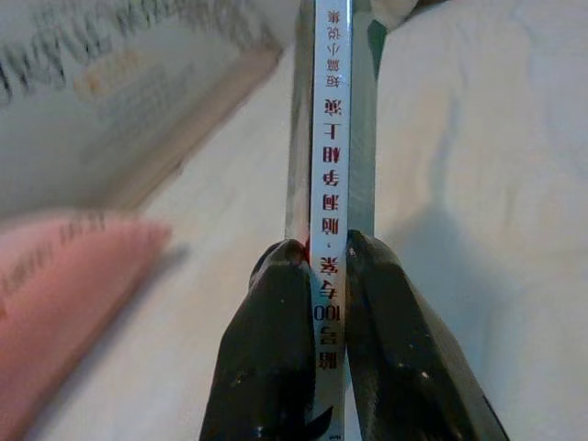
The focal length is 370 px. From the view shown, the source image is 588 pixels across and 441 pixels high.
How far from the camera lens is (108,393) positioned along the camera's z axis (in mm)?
324

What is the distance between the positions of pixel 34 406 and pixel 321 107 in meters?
0.396

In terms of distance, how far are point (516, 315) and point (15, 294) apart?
39.5 cm

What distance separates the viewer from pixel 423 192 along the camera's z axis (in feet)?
1.187

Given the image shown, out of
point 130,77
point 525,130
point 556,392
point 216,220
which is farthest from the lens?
point 130,77

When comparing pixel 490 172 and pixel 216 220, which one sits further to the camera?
pixel 216 220

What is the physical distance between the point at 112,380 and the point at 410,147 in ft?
1.266

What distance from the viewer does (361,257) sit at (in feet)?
0.264

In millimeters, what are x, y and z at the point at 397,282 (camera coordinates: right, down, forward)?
(20, 12, 72)

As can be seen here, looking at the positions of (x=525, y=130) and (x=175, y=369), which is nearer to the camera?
(x=175, y=369)

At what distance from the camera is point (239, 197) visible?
1.714 feet

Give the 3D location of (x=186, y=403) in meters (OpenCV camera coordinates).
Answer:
(-0.079, 0.138, 0.280)

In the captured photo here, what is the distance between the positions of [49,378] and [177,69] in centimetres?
71.3

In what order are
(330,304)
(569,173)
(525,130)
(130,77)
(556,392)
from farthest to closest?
1. (130,77)
2. (525,130)
3. (569,173)
4. (556,392)
5. (330,304)

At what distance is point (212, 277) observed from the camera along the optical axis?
0.396m

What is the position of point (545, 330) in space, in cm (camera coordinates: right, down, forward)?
(14.2, 6.3, 21.1)

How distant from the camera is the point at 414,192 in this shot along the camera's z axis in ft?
1.204

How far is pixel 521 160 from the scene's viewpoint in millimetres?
339

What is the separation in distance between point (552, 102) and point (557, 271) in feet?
0.784

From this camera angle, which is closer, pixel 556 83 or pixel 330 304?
pixel 330 304

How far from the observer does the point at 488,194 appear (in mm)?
323

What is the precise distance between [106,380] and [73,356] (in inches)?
2.25

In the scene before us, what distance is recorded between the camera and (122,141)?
2.424 ft
